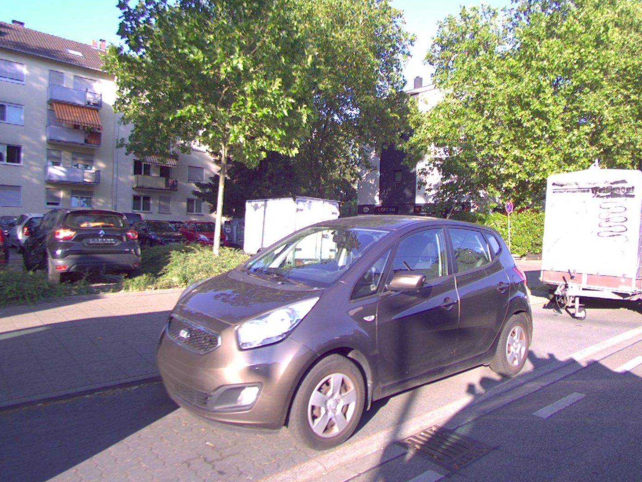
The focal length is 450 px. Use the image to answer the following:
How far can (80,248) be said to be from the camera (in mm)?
8604

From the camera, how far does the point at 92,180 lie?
34730 millimetres

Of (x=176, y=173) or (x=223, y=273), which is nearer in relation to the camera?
(x=223, y=273)

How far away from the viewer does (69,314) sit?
6.36m

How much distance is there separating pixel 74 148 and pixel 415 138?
25.5m

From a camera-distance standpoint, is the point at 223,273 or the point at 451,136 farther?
the point at 451,136

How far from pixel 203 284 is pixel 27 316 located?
12.1 ft

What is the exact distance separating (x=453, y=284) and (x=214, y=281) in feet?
6.89

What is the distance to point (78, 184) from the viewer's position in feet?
112

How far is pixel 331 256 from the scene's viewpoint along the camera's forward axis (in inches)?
146

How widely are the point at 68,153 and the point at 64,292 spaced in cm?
3096

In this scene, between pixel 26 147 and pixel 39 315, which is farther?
pixel 26 147

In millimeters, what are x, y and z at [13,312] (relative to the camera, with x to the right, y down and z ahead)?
(-4314, 964, 6374)

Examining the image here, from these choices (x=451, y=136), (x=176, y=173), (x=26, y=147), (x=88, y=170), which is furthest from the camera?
(x=176, y=173)

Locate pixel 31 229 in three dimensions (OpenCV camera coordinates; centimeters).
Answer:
(-647, -24, 1011)

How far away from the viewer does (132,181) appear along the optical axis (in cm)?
3649

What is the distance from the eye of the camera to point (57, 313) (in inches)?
248

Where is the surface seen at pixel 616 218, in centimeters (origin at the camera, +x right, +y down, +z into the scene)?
(519, -38, 800)

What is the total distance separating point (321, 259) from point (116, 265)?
6666mm

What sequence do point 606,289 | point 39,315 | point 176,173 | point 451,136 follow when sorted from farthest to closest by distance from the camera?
point 176,173
point 451,136
point 606,289
point 39,315

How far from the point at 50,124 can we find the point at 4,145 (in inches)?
248

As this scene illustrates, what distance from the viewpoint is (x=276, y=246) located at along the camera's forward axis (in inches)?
173

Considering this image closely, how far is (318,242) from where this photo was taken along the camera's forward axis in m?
3.91
